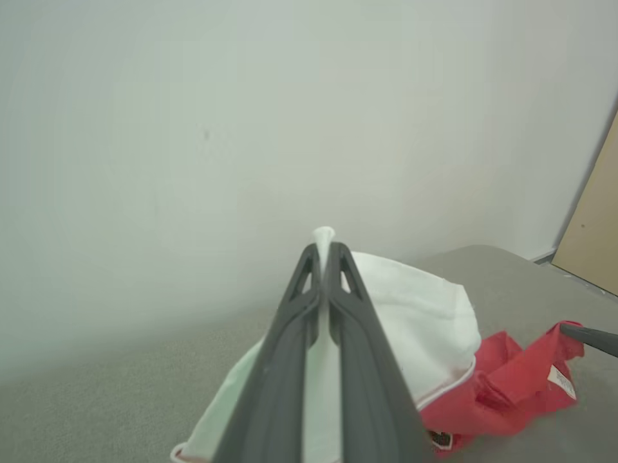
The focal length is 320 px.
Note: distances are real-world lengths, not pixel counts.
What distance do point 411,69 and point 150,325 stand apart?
2.288 feet

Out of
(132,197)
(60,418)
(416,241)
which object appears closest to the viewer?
(60,418)

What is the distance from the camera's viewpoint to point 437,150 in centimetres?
75.2

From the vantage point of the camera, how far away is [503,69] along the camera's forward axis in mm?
762

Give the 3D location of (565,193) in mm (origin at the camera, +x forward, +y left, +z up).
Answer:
(1185, -1017, 151)

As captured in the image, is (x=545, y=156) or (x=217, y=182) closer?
(x=217, y=182)

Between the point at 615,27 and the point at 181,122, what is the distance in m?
1.351

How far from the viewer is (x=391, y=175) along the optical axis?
2.322 feet

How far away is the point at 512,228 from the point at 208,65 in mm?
1078

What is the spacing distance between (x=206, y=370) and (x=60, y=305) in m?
0.254

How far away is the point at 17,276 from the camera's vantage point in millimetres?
432

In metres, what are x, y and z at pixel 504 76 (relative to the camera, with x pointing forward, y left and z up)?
(0.771, -0.492, 0.390)

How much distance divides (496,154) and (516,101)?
5.65 inches

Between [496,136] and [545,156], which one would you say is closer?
[496,136]

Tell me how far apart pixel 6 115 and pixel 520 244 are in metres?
1.412

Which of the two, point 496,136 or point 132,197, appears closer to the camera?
point 132,197

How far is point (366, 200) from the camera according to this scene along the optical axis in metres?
0.701

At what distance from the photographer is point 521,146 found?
918mm

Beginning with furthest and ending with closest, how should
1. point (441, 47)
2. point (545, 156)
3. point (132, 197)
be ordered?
point (545, 156) > point (441, 47) > point (132, 197)

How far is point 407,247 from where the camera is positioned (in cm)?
82.9

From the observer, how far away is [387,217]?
0.752m

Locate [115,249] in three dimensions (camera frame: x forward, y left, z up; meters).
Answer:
(0.483, 0.295, -0.028)

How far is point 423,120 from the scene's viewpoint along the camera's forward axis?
0.699 m
